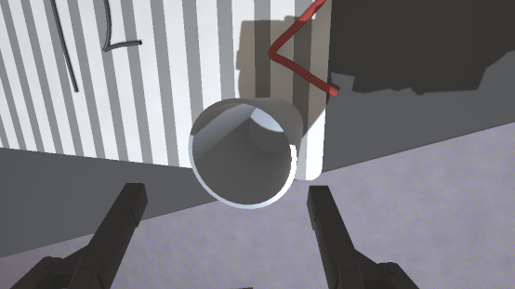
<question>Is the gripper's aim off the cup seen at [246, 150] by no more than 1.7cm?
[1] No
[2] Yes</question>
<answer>[1] No</answer>
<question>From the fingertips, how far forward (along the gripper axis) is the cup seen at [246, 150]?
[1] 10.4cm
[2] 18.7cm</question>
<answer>[1] 10.4cm</answer>
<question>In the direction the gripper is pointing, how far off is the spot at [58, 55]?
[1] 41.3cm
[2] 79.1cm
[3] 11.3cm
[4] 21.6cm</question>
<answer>[4] 21.6cm</answer>
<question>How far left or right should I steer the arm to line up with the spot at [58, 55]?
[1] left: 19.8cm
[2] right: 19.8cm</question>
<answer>[1] left: 19.8cm</answer>
